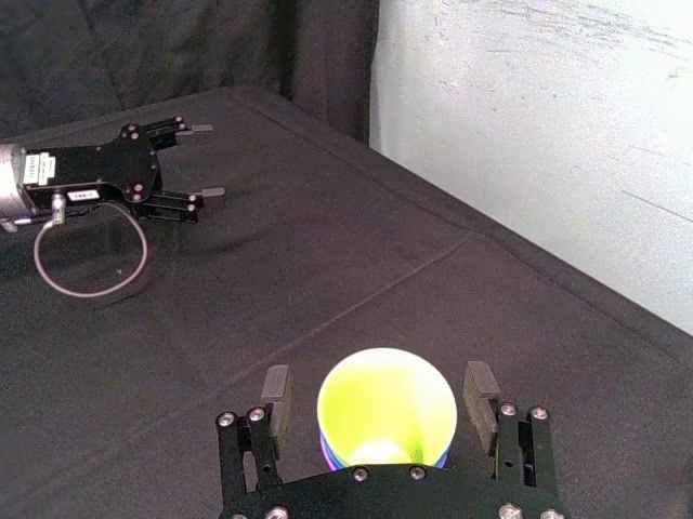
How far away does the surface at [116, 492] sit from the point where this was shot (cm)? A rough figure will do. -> 27 centimeters.
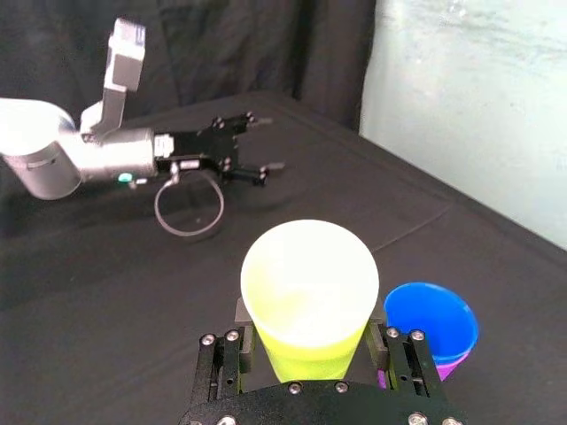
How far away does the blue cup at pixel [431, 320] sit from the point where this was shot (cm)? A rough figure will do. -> 29 centimeters.
